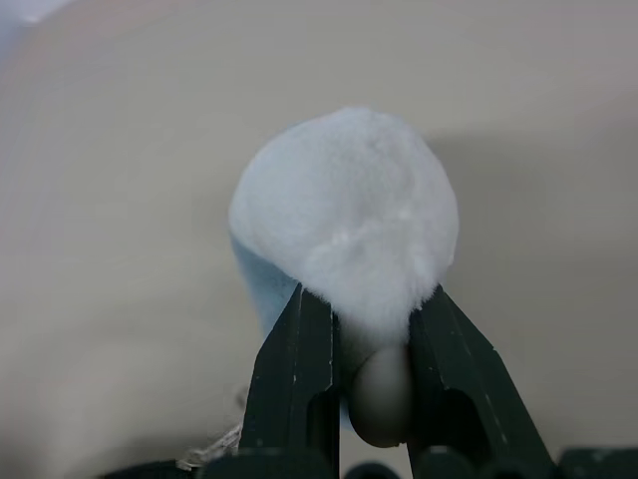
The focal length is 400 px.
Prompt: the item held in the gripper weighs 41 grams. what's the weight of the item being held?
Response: 41 grams

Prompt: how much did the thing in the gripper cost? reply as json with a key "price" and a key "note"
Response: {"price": null, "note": "can't tell the price from the photo"}

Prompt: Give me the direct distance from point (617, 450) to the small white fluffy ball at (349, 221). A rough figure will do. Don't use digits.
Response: fifty millimetres

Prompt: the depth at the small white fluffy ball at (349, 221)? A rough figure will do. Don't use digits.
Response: seventy-two millimetres

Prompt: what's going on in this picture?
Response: a dark gripper is holding a white fluffy object with some light blue on it, above a plain pale surface.

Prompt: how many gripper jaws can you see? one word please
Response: two

